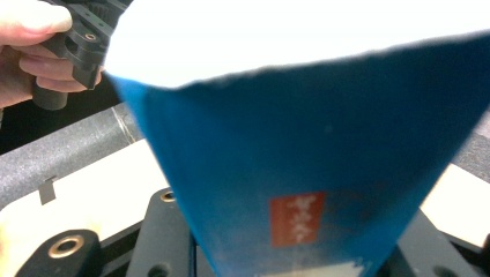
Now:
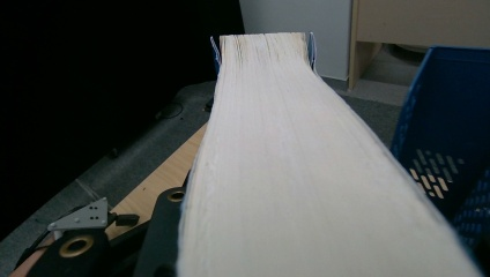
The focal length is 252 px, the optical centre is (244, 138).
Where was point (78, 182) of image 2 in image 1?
[113, 111]
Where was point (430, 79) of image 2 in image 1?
out of view
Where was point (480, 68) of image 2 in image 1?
out of view
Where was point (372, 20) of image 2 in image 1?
out of view
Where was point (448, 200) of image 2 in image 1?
out of view
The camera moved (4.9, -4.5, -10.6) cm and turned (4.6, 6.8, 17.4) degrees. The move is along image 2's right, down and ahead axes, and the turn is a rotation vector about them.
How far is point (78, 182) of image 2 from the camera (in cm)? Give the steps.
In image 1: (113, 111)
Lens distortion: small
With the camera's turn undone = (113, 111) rotated by (-4.6, -6.8, -17.4) degrees = (73, 178)
Parallax in x = 73 - 78 = -5 px, too small to triangulate
Depth by eye ~ 152.1 cm
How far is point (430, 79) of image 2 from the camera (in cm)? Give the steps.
In image 1: out of view, so can't triangulate
Depth by eye ~ 25.4 cm
